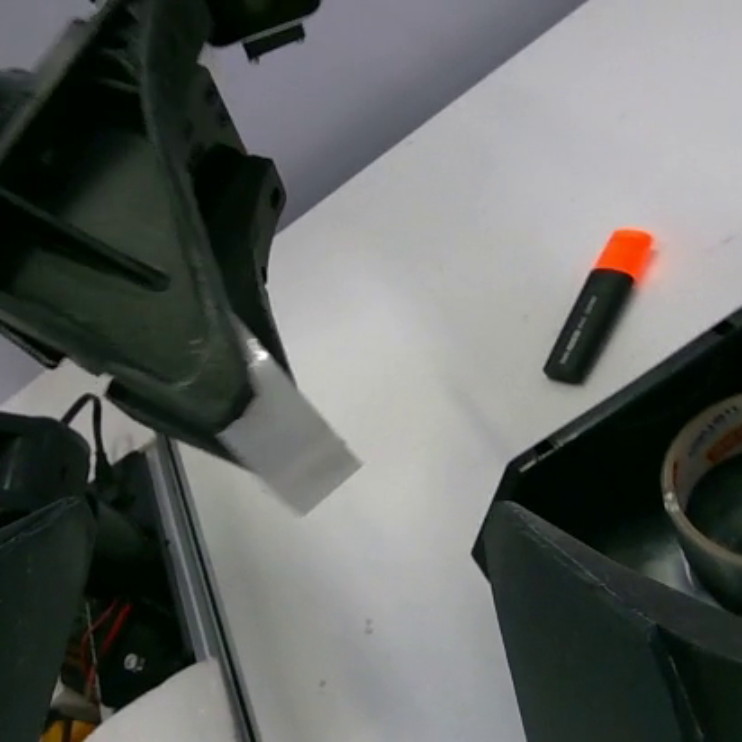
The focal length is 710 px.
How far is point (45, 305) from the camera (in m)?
0.161
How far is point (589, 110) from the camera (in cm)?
52.9
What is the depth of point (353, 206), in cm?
61.9
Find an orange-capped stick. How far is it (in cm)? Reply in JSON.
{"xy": [624, 260], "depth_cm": 41.8}
